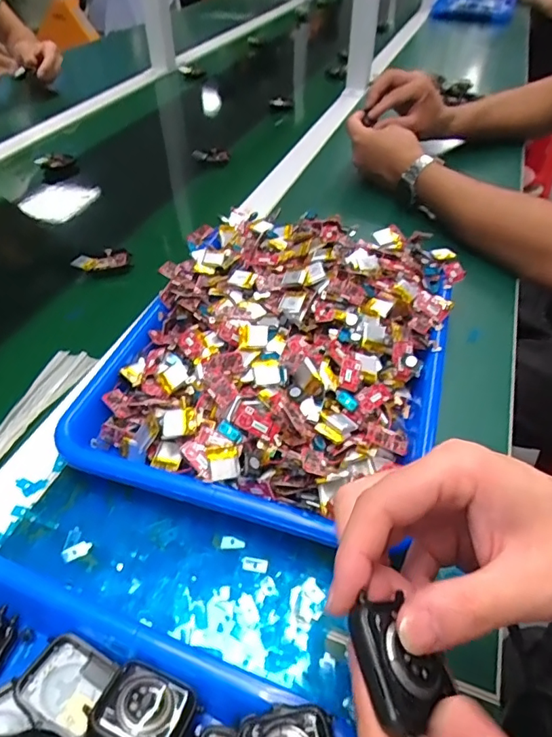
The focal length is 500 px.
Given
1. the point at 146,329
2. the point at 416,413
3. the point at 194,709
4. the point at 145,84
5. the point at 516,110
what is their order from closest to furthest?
the point at 194,709 → the point at 416,413 → the point at 146,329 → the point at 516,110 → the point at 145,84

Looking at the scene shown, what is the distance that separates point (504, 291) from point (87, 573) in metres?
0.487

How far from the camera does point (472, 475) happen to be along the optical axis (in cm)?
20.4

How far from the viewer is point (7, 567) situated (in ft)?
0.916

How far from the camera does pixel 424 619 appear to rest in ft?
0.598

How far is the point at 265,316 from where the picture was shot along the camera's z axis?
40.9 cm

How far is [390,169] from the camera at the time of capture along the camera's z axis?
2.058ft

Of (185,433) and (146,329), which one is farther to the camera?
(146,329)

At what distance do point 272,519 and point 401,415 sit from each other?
138 mm

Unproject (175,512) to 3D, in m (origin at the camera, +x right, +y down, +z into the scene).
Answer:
(-0.066, 0.095, 0.331)

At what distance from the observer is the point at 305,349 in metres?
0.372

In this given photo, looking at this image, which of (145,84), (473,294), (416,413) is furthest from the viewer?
(145,84)

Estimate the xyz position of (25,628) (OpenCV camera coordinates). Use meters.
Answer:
(-0.137, 0.142, 0.275)

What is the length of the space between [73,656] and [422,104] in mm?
727

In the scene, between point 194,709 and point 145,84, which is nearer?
point 194,709

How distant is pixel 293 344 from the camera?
37.3cm

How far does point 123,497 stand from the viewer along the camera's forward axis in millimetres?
340

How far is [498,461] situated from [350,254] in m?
0.278

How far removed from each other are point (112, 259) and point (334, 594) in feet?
1.484

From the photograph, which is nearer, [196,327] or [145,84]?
[196,327]

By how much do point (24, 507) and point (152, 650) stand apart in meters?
0.142

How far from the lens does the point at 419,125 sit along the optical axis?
0.697 m

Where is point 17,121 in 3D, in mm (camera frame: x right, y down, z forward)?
(-520, -497, 1013)
